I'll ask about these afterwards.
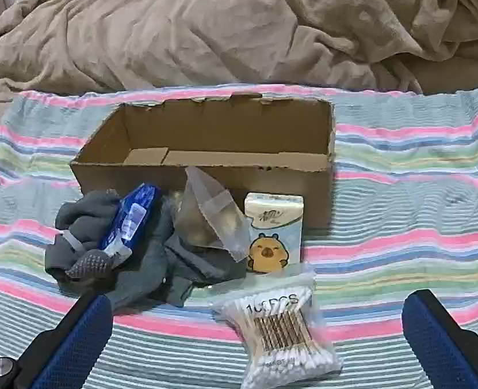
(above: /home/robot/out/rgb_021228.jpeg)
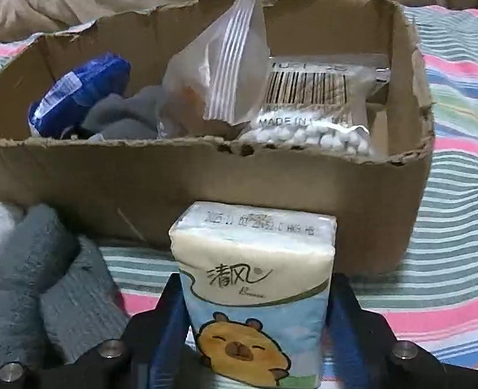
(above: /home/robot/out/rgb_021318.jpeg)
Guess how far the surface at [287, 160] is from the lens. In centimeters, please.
Approx. 9.1 centimeters.
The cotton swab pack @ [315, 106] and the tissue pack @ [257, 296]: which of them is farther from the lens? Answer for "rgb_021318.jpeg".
The cotton swab pack.
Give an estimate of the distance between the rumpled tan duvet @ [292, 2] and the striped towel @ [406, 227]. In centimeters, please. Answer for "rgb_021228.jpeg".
Approx. 35.1 centimeters.
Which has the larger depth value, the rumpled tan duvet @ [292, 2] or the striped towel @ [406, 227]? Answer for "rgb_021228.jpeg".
The rumpled tan duvet.
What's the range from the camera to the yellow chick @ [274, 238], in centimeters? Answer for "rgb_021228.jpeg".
Approx. 28.4 centimeters.
